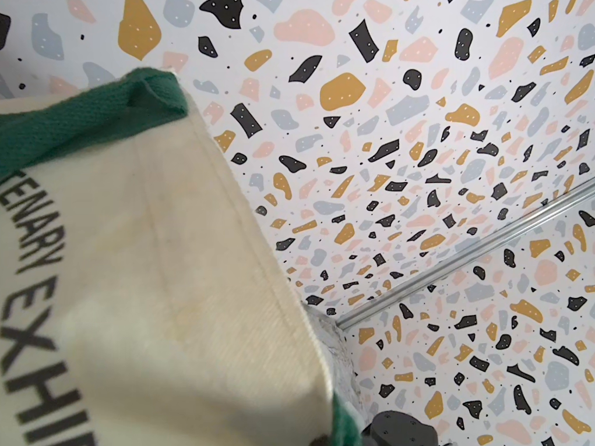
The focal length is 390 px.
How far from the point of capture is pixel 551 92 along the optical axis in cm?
63.6

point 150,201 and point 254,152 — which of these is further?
point 254,152

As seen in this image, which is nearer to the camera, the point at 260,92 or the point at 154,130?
the point at 154,130

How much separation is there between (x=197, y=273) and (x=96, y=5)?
0.385 m

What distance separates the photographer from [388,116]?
1.947 ft

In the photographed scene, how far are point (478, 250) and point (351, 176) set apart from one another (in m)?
0.501

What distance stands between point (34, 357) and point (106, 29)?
15.35 inches

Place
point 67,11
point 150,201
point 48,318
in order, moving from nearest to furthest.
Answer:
point 48,318, point 150,201, point 67,11

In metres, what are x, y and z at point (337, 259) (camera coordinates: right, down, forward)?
(0.096, 0.080, 0.875)

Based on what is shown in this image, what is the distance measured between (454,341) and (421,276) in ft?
0.584

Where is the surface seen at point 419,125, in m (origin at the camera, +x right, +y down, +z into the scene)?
(0.202, -0.147, 0.623)

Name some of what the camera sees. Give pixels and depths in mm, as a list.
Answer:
- green handle (344,434): 85 mm

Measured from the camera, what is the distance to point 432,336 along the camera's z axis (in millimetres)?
962

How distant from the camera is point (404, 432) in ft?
1.211

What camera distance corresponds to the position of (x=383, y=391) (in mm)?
979

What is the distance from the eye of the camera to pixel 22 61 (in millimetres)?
437

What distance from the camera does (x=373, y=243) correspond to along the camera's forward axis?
861 mm

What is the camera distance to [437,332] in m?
0.959
